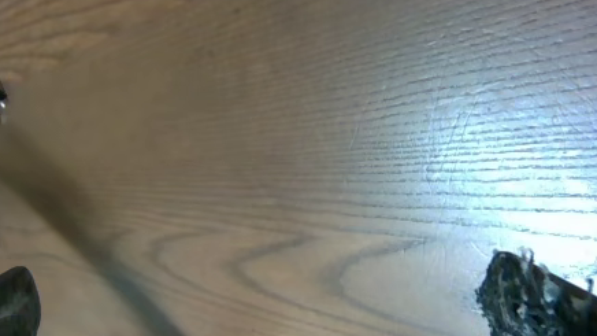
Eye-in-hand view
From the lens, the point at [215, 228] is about 37.6 cm away.
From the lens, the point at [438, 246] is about 27.6 cm away.
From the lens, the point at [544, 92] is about 20.9 cm away.
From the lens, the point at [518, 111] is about 21.8 cm away.
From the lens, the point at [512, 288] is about 9.3 cm away.
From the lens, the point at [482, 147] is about 23.4 cm away.
